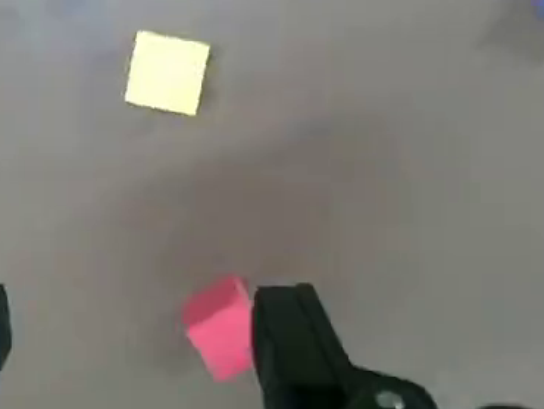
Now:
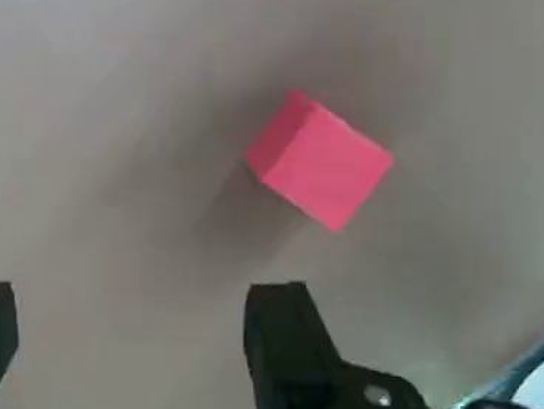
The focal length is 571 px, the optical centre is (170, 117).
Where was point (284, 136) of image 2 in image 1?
[209, 310]
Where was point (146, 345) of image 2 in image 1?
[64, 403]
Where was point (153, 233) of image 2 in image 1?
[101, 330]
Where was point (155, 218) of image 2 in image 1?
[106, 321]
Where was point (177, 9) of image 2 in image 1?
[177, 197]
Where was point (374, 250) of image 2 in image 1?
[243, 402]
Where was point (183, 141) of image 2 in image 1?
[146, 280]
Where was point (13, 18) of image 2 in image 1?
[72, 161]
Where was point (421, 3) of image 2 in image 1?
[334, 256]
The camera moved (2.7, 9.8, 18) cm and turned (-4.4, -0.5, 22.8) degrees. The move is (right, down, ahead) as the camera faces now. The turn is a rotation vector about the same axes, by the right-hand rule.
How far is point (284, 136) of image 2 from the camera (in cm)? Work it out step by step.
In image 1: (209, 310)
Lens distortion: small
Without the rotation = (209, 310) rotated by (4.4, 0.5, -22.8) degrees = (275, 233)
Parallax in y = 233 - 136 = 97 px
Pixels from centre = 233 - 117 = 116 px
Depth = (focal length × move down - pixels from centre × move ahead) / parallax = (571 × 9.8 - 116 × 18) / 97 = (5595.8 - 2088) / 97 = 3507.8 / 97 = 36.2 cm
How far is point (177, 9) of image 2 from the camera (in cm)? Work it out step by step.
In image 1: (177, 197)
Lens distortion: small
Without the rotation = (177, 197) rotated by (4.4, 0.5, -22.8) degrees = (203, 144)
Parallax in y = 144 - 9 = 135 px
Pixels from centre = 144 - 117 = 27 px
Depth = (focal length × move down - pixels from centre × move ahead) / parallax = (571 × 9.8 - 27 × 18) / 135 = (5595.8 - 486) / 135 = 5109.8 / 135 = 37.9 cm
